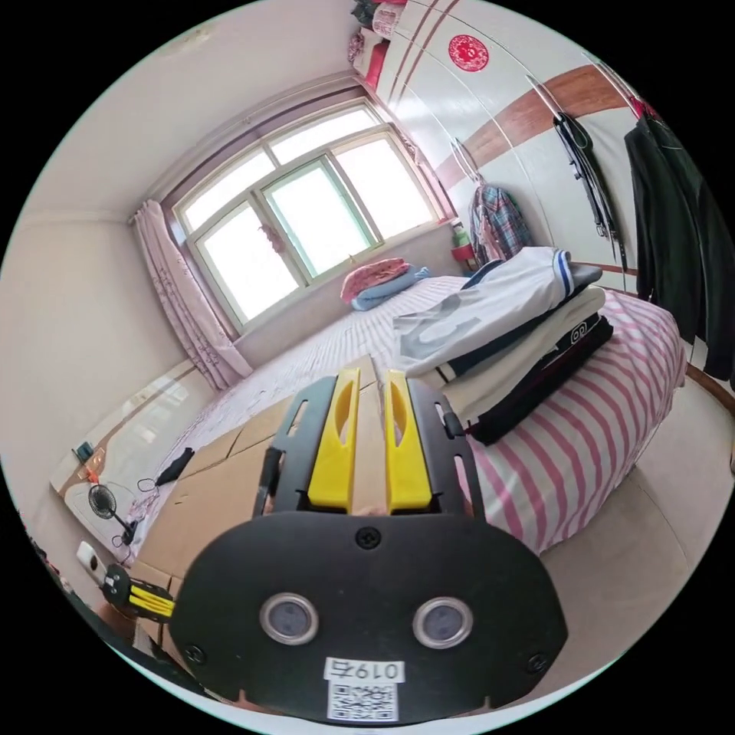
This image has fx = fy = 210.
> What's the depth to point <353, 310>?
roughly 217.0 centimetres
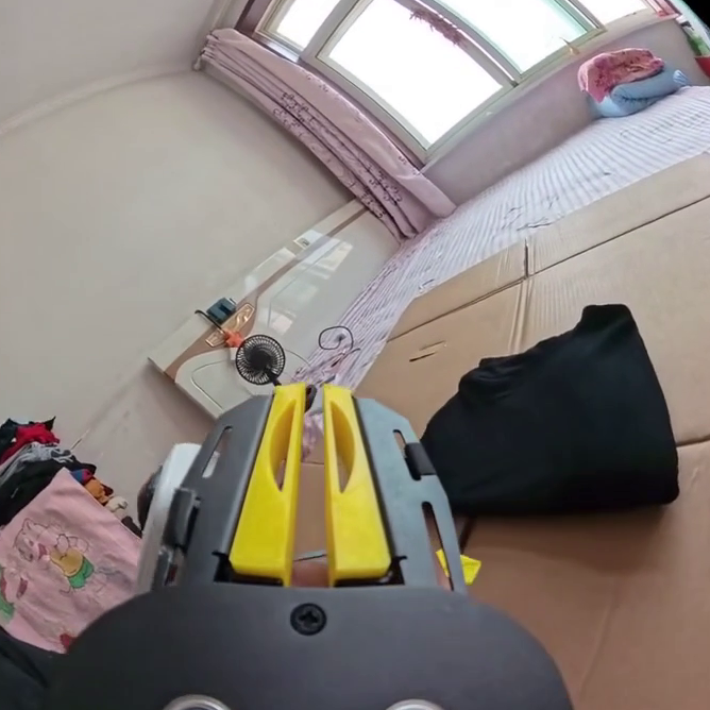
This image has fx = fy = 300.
> What's the depth to point <499, 290>?
roughly 68.6 centimetres
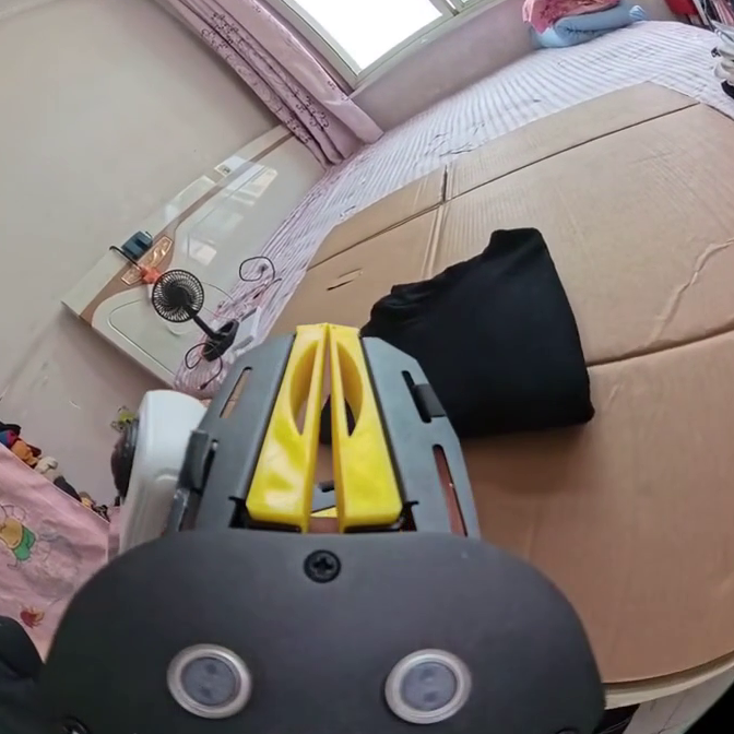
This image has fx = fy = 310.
> What's the depth to point <229, 211>?
roughly 144.9 centimetres
